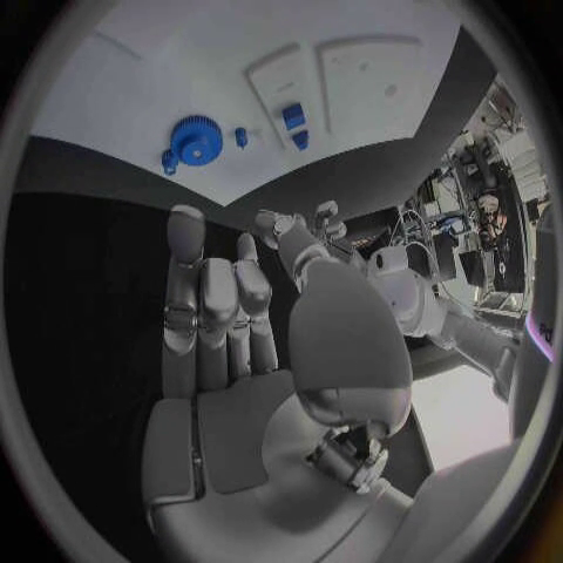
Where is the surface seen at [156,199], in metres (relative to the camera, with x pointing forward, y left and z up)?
(0.216, 0.218, 0.114)

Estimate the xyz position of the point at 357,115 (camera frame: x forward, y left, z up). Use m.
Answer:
(0.147, -0.103, 0.173)

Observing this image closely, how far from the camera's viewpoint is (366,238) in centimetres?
135.2

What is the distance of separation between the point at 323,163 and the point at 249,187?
0.470 ft

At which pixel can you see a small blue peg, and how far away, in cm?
(241, 137), 15.4 cm

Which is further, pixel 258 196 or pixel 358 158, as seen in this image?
pixel 258 196

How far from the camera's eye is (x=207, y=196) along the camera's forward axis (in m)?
0.254

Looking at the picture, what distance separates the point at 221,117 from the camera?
5.08 inches

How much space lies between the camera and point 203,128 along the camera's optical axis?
12.4 centimetres

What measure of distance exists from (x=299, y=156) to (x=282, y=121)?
82 mm

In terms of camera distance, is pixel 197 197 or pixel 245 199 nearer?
pixel 197 197

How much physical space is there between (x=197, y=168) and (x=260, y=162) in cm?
9.7

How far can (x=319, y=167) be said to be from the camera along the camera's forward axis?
0.266m

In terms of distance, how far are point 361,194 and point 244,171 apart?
0.352 metres

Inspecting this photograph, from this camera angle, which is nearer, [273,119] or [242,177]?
[273,119]

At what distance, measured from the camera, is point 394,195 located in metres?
0.416

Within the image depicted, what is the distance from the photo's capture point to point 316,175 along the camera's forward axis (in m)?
0.293

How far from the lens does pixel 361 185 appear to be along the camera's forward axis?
1.151 feet
